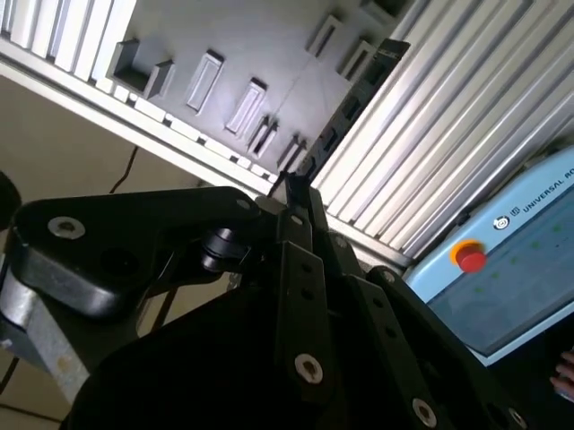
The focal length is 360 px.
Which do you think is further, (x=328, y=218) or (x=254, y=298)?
(x=328, y=218)

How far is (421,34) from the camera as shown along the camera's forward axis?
0.329 metres

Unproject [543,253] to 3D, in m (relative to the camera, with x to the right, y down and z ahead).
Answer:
(0.301, 0.046, 0.412)

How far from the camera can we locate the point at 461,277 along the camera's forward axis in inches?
16.70

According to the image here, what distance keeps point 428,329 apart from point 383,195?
32.8 cm

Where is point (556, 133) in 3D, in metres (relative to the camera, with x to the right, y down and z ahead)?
(0.288, -0.086, 0.374)

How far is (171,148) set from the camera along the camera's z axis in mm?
386

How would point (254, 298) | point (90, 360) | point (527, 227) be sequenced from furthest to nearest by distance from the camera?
1. point (527, 227)
2. point (254, 298)
3. point (90, 360)

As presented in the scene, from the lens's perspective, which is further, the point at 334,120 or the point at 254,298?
the point at 334,120

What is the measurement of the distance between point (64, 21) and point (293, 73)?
0.713ft

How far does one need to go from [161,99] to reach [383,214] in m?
0.276

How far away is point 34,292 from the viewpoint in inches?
2.60

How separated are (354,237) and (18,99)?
15.62 inches

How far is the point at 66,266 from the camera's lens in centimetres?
6.4

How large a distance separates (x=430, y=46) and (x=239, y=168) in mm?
226

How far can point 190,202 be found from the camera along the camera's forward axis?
0.098 metres

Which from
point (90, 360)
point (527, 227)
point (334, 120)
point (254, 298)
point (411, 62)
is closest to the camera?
point (90, 360)

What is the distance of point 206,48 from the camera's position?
1.077 ft

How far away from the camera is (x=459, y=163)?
1.284 ft

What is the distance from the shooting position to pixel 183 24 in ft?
1.045

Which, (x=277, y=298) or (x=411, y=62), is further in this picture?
(x=411, y=62)

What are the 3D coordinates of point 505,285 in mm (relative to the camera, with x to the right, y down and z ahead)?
(271, 88, 435)

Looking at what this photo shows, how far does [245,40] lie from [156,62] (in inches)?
3.44
